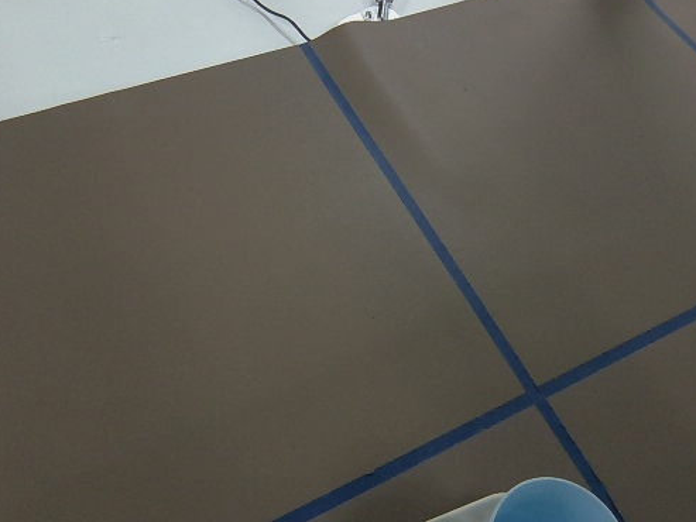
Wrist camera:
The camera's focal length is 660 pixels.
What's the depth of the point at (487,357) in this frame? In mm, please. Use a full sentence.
Along the camera's viewing axis, the point at (487,357) is 486 millimeters out.
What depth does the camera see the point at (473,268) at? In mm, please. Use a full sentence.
The point at (473,268) appears at a camera distance of 526 millimeters.
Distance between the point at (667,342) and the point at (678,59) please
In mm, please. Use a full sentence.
Between the point at (667,342) and the point at (678,59), the distance is 344 millimeters.
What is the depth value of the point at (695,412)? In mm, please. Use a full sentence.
The distance from the camera to the point at (695,412) is 479 millimeters.
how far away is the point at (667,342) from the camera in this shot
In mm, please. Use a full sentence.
The point at (667,342) appears at a camera distance of 508 millimeters.
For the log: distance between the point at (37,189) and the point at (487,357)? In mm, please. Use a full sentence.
A string stretched from the point at (37,189) to the point at (487,357) would measure 377 millimeters.
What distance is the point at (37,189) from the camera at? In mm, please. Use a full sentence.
Looking through the camera, the point at (37,189) is about 527 millimeters away.
